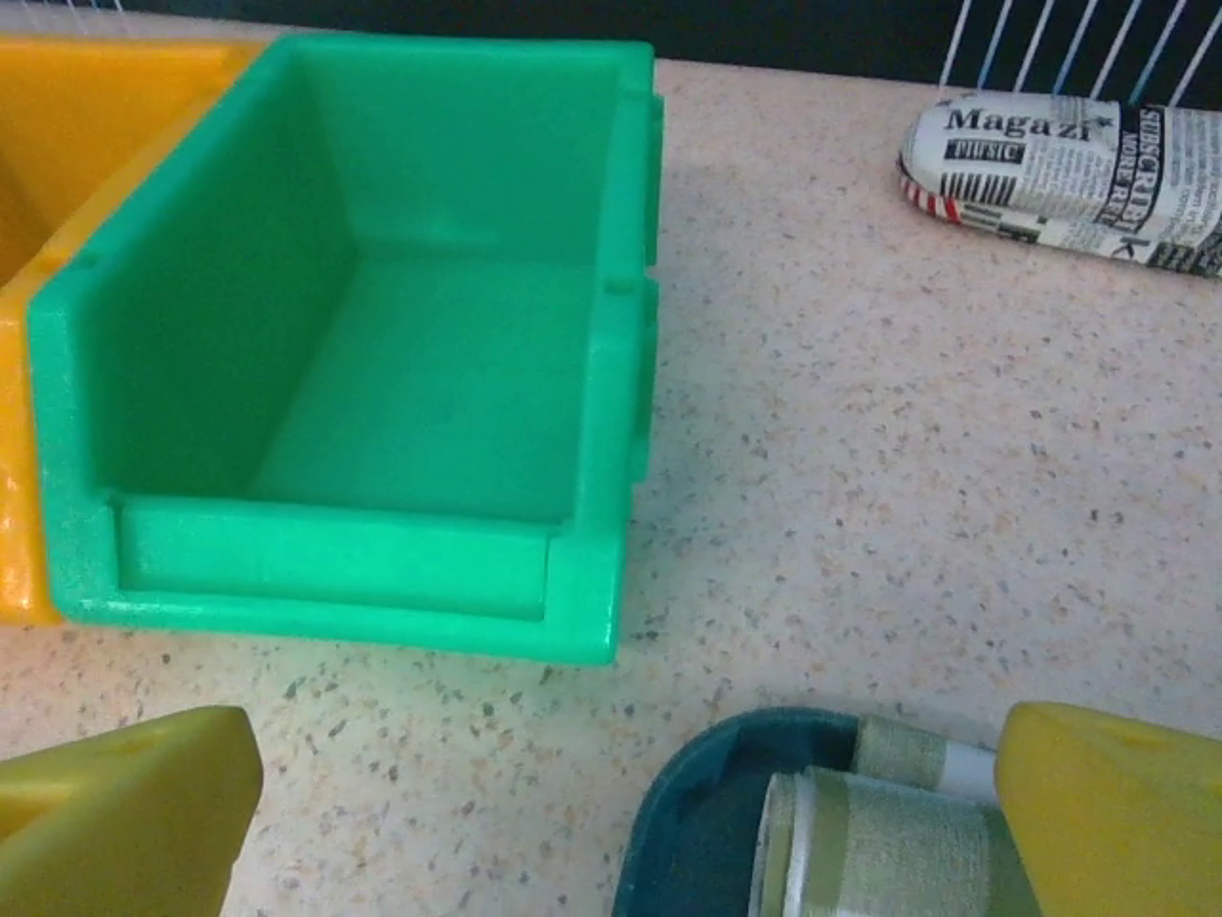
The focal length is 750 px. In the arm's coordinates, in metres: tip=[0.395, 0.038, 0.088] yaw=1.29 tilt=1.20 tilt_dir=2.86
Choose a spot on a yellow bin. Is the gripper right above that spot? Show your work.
Yellow bin: at (96, 109)
Spot straight below the gripper: (621, 876)
Error right in the image ≈ -0.182 m
Error up in the image ≈ 0.226 m
Image right, in the arm's axes = (cos(yaw), sin(yaw)) = (cos(1.29), sin(1.29)) = (0.277, 0.961)
Image up, in the arm's axes = (-sin(yaw), cos(yaw)) = (-0.961, 0.277)
Move = error right * image right + error up * image up = -0.182 * (0.277, 0.961) + 0.226 * (-0.961, 0.277) = (-0.268, -0.112) m
New position = tip + move = (0.395, 0.038) + (-0.268, -0.112) = (0.127, -0.074) m
Distance to move = sqrt((-0.268)^2 + (-0.112)^2) = 0.290 m
Lined up (within 0.02 m)? 0.290 >= 0.02, so no
